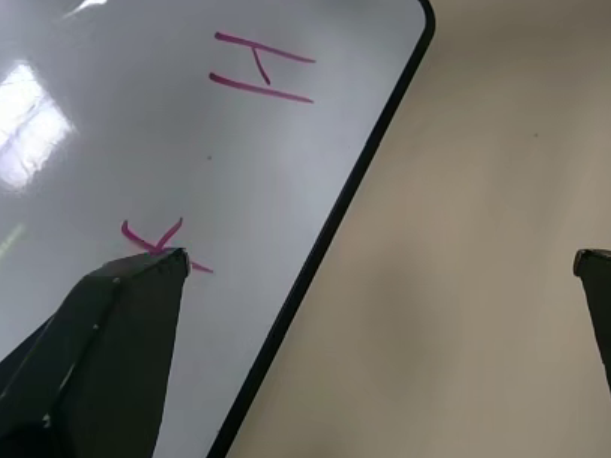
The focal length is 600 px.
(1) Checking: how far is the spot at pixel (282,86) from my camera right now?
Solution: 0.179 m
(2) How far away does the spot at pixel (574,221) sit from the point where this was shot?
Solution: 0.203 m
(3) Tell me if the spot at pixel (18,374) is nearer to the camera than 0.04 m.
Solution: no
(4) which one is more distant the spot at pixel (9,26) or the spot at pixel (434,266)
Solution: the spot at pixel (434,266)
